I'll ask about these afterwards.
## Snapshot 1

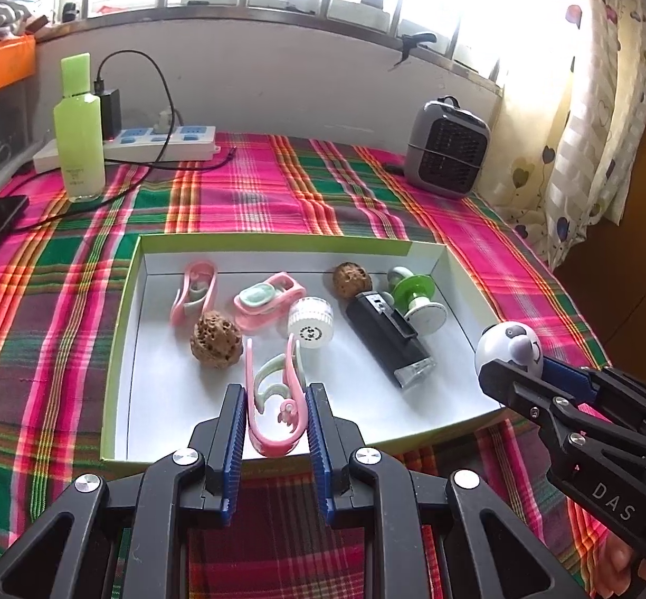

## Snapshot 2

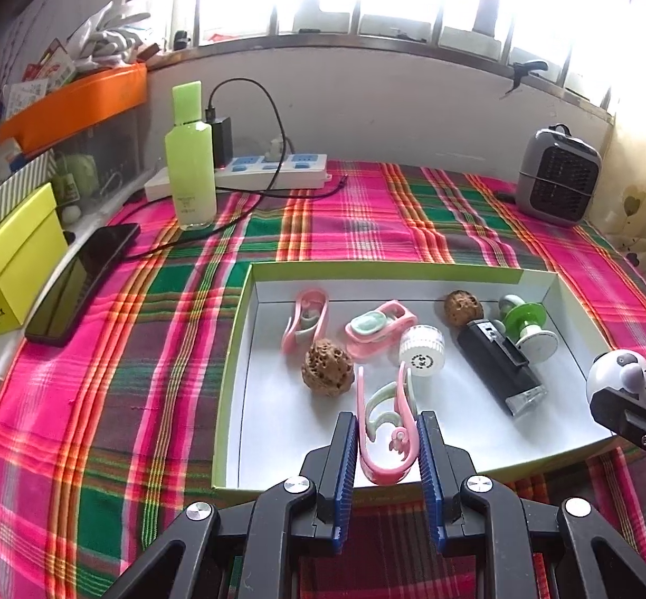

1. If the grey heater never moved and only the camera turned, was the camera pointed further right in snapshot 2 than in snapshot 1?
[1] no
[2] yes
1
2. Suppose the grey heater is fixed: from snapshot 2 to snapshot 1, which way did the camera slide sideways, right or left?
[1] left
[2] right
2
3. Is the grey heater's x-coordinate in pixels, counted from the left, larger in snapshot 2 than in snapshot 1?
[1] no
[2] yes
2
